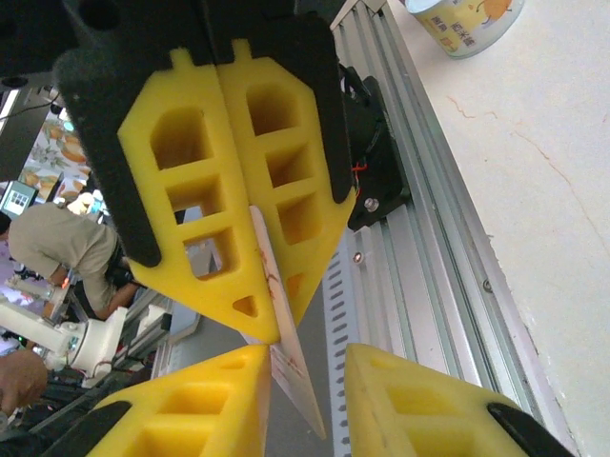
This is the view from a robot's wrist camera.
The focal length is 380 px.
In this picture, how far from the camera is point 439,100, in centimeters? about 34.2 cm
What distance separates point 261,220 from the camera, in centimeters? about 7.6 cm
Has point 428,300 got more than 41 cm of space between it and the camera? no
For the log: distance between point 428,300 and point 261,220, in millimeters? about 222 mm
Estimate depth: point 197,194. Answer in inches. about 3.1 in
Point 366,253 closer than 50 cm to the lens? yes
